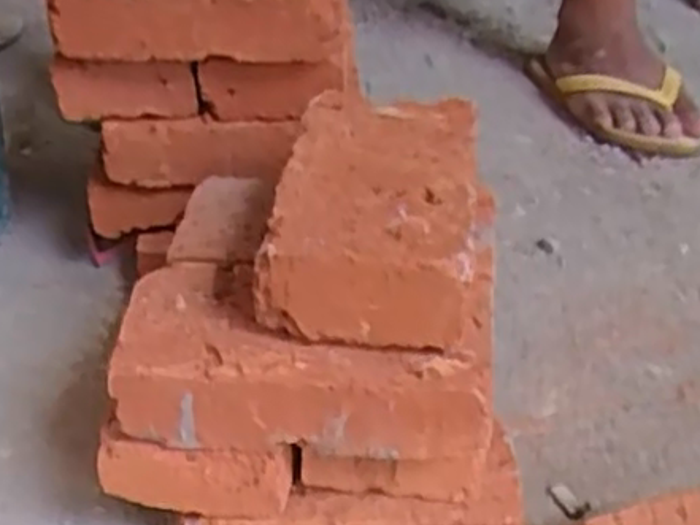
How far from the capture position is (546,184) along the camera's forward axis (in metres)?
0.886

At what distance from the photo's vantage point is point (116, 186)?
0.723 metres

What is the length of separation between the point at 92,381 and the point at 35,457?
0.083m

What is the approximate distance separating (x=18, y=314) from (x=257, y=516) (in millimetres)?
330

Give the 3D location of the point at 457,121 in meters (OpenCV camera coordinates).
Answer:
(0.057, -0.075, 0.557)

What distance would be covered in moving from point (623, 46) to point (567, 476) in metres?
0.478

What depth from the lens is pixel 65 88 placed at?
685 mm

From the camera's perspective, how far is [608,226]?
0.830 metres

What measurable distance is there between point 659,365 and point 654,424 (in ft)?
0.188

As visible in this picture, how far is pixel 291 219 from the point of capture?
0.484 m

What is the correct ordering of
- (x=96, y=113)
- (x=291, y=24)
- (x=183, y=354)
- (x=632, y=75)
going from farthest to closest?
(x=632, y=75) → (x=96, y=113) → (x=291, y=24) → (x=183, y=354)

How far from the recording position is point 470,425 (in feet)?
1.559

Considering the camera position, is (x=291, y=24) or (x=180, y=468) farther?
(x=291, y=24)

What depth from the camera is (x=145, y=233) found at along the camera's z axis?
75.1 centimetres

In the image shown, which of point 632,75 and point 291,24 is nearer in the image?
point 291,24

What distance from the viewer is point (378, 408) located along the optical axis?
0.471m

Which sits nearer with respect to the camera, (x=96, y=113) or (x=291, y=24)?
(x=291, y=24)

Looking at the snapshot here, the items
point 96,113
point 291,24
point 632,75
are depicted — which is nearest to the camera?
point 291,24

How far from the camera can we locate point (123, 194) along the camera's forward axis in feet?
2.386

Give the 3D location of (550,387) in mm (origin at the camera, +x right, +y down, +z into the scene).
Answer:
(134, 86, 674)

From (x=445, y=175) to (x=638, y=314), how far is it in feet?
0.948

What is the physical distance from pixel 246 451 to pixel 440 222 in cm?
15.1

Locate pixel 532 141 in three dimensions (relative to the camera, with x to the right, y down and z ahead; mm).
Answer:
(164, -107, 938)
